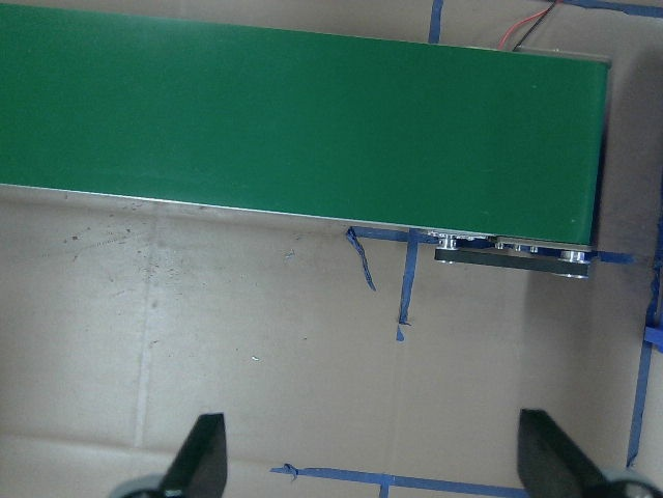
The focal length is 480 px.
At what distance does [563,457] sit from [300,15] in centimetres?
45.2

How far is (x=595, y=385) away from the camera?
18.46 inches

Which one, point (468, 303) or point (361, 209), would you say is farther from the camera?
point (468, 303)

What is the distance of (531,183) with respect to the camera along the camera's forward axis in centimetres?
39.3

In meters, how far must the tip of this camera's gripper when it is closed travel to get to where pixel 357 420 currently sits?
0.334

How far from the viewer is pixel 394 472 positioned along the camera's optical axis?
474 millimetres

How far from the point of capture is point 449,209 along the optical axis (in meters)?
0.394

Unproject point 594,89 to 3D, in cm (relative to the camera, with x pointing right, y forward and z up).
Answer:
(21.0, 39.2, 12.8)

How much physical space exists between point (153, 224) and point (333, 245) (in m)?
0.178

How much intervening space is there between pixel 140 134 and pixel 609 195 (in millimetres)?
435

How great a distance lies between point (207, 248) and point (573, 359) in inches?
14.77

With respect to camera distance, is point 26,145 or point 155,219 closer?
point 26,145

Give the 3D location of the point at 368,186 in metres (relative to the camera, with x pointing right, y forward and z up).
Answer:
(0.025, 0.395, 0.049)

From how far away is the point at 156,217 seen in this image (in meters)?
0.471

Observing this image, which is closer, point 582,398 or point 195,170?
point 195,170

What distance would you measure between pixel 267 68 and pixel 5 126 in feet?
0.742

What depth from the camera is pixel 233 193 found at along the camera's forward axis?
39.6 cm

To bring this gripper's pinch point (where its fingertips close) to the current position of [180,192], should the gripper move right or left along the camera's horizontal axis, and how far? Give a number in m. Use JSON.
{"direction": "left", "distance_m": 0.141}

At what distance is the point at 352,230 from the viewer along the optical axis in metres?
0.468

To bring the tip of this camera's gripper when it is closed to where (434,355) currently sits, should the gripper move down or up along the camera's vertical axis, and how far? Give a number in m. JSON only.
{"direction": "down", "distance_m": 0.048}

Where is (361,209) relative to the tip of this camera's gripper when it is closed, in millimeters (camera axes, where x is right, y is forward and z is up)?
(8, 235, 90)

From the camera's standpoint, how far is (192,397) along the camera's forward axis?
1.562 feet

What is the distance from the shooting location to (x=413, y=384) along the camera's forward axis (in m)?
0.472

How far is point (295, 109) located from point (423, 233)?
17.1 centimetres

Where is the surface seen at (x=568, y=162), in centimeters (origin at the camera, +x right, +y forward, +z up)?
(18.9, 39.3, 6.8)
